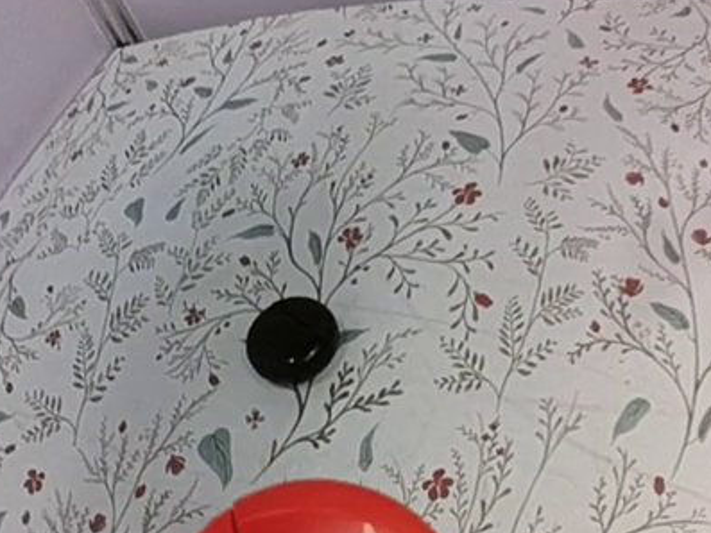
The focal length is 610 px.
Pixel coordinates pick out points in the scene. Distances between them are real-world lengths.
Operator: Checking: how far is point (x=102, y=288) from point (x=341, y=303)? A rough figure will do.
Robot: approx. 18 cm
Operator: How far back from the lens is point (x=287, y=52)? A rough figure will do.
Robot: approx. 53 cm
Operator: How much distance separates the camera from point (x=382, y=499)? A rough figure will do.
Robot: approx. 9 cm
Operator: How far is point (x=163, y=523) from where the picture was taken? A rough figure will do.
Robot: approx. 28 cm
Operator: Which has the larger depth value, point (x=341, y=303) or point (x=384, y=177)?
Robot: point (x=384, y=177)
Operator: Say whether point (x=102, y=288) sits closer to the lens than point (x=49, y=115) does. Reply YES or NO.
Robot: YES
